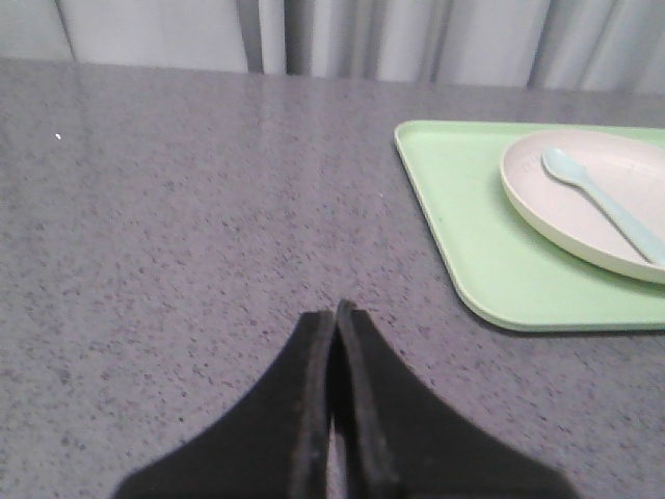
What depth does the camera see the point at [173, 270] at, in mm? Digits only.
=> 329
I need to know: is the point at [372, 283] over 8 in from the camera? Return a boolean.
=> true
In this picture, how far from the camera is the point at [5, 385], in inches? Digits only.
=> 10.0
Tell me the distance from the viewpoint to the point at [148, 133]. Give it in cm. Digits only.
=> 47.5
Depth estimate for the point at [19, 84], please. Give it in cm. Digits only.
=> 53.4
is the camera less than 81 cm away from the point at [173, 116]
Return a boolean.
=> true
